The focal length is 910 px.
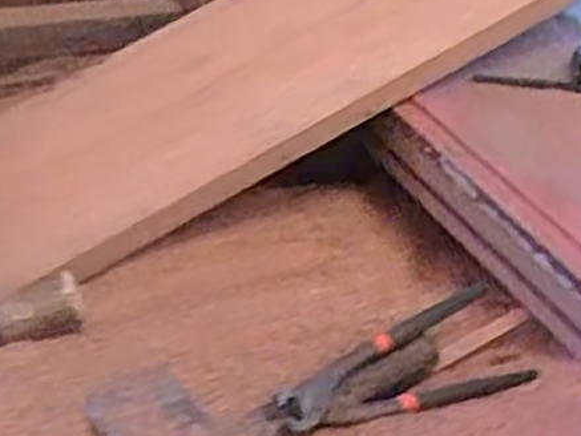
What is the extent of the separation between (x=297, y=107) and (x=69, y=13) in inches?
18.99

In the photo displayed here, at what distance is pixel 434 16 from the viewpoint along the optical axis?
2.749ft

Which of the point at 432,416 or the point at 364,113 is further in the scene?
the point at 364,113

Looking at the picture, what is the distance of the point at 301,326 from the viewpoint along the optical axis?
686 millimetres

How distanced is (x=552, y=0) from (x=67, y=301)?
508 millimetres

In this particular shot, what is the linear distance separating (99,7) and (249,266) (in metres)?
0.549

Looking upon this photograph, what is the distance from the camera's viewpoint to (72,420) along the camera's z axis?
1.863 ft

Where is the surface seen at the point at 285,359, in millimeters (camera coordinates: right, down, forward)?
(-4, 101, 651)

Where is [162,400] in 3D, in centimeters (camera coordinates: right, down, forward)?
(-8.4, 12.0, 59.6)

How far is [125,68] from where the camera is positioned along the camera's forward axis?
0.884 metres

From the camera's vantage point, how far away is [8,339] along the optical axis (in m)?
0.651

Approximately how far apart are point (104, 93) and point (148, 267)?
0.646ft

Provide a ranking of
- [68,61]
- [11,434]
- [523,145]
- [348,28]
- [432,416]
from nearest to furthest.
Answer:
[11,434] < [432,416] < [523,145] < [348,28] < [68,61]

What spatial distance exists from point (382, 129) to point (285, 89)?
10.4 cm

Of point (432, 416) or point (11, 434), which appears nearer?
point (11, 434)

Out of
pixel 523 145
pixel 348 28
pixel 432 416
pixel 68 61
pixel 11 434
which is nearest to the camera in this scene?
pixel 11 434

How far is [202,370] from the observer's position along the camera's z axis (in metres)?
0.631

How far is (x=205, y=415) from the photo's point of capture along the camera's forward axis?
0.594 m

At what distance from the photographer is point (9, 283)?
2.351 feet

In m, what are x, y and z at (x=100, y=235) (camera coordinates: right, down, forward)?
(-0.156, 0.015, 0.740)

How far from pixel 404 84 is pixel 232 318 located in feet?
0.874

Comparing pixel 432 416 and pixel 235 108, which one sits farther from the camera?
pixel 235 108

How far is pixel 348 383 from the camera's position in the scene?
2.026ft
